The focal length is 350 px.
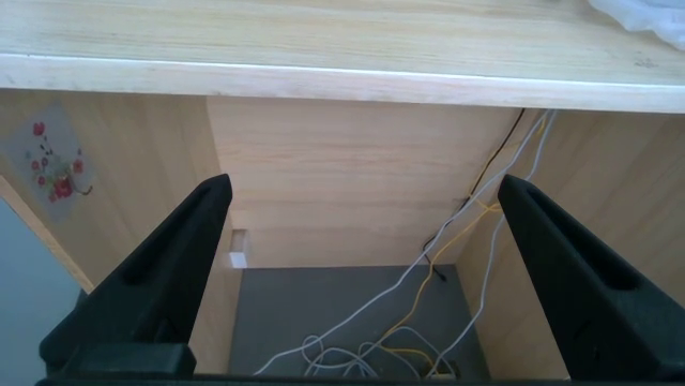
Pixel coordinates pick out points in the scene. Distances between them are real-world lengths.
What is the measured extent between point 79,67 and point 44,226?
0.19 metres

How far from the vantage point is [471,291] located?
1086mm

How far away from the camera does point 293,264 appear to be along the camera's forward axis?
1.10m

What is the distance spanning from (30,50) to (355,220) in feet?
2.69

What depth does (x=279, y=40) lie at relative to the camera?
0.694ft

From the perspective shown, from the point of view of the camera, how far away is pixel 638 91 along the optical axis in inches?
8.79

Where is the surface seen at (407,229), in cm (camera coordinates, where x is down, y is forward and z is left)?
(7.0, 103.2, -18.9)

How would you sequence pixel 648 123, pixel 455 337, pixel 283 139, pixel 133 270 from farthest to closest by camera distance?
pixel 455 337, pixel 283 139, pixel 648 123, pixel 133 270

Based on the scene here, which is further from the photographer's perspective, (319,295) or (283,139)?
(319,295)

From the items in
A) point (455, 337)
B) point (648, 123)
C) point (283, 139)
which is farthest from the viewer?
point (455, 337)

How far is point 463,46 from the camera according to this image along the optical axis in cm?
22.7

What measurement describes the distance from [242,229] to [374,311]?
451mm

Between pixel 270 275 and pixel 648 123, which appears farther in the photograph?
pixel 270 275

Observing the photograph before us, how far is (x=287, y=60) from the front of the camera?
0.20 m

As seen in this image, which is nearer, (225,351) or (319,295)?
(225,351)

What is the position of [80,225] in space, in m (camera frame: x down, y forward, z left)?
(0.018, 0.343, 0.253)

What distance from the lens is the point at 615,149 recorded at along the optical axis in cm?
59.9

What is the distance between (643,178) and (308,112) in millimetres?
576

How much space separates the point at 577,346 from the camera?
9.1 cm

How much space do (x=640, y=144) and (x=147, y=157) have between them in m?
0.73

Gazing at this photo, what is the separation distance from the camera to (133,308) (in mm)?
77

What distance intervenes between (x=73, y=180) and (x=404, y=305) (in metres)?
0.93

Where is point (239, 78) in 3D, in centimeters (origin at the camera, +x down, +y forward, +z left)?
(-7.1, 19.7, 5.7)
